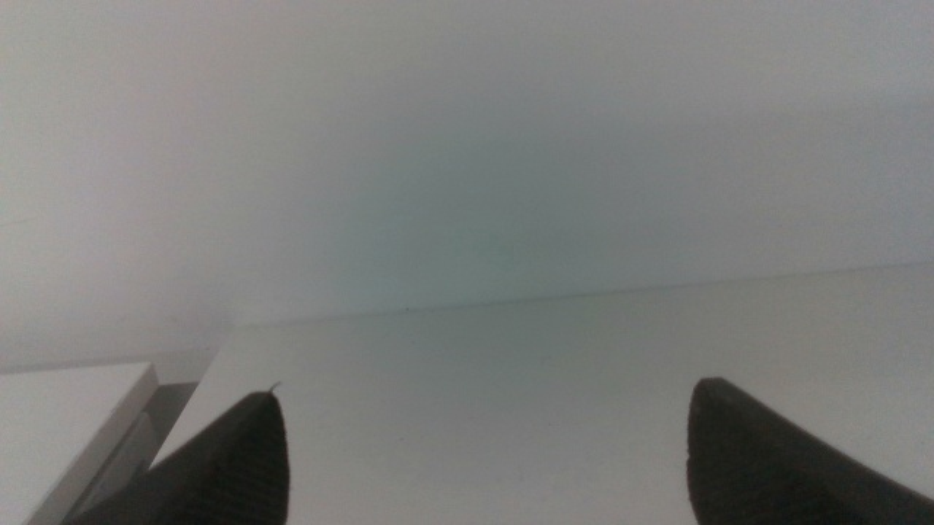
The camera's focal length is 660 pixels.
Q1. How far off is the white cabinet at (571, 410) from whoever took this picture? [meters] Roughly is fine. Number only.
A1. 0.49

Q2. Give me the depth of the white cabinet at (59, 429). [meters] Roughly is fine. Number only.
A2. 0.51

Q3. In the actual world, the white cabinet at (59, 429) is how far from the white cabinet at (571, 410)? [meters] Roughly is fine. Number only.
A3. 0.39

